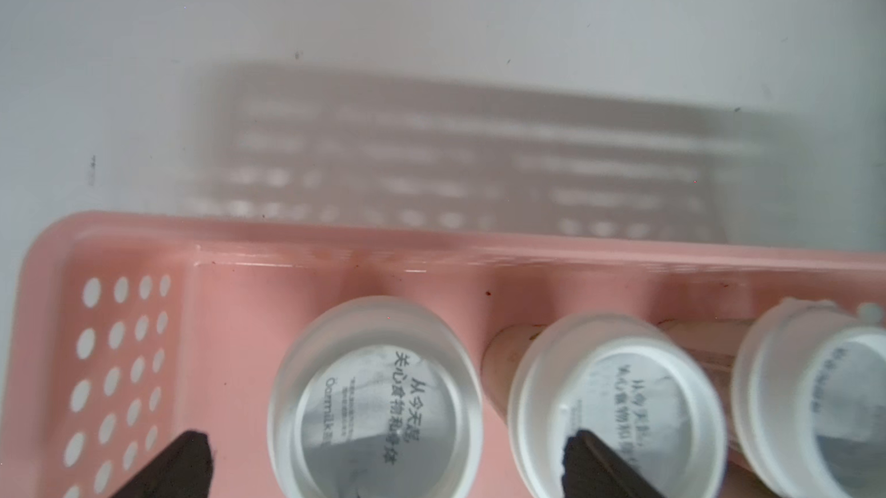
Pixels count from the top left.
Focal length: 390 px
1. Lateral shift needed to align the end effector with the Chobani cup at pixel (x=598, y=374)? Reply in plain English.
I'd say 71 mm to the right.
2. Operator question: is the pink basket at pixel (x=209, y=296) on the right of the gripper?
no
3. Lateral offset, tool tip to the small cup at pixel (x=826, y=388)? Reply in plain English.
161 mm to the right or so.
4. Please tell me the depth of the small cup at pixel (x=826, y=388) as seen from the camera. Reply in plain English.
I'd say 141 mm.
5. how far do the fingers have to go forward to get to the Chobani cup at pixel (x=598, y=374)
Reply in plain English.
Approximately 33 mm.
6. how far till the fingertips are even with the pink basket at pixel (x=209, y=296)
Reply in plain English.
91 mm from the fingertips.
